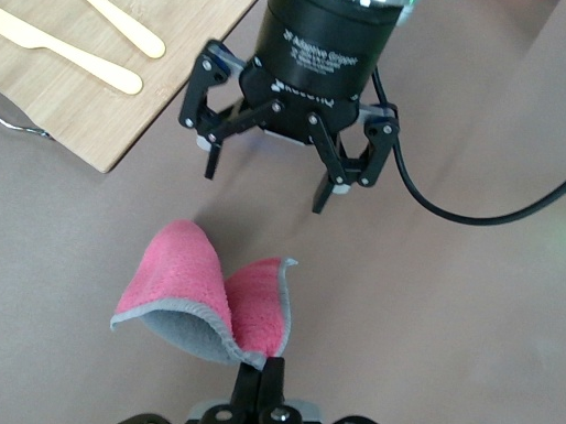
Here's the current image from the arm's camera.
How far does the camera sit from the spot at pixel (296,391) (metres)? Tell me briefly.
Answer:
Looks like 0.508 m.
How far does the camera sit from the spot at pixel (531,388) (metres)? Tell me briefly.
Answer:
Looks like 0.626 m.
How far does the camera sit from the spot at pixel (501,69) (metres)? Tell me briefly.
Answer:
Looks like 0.636 m.
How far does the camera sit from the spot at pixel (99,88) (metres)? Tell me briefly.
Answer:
Looks like 0.443 m.
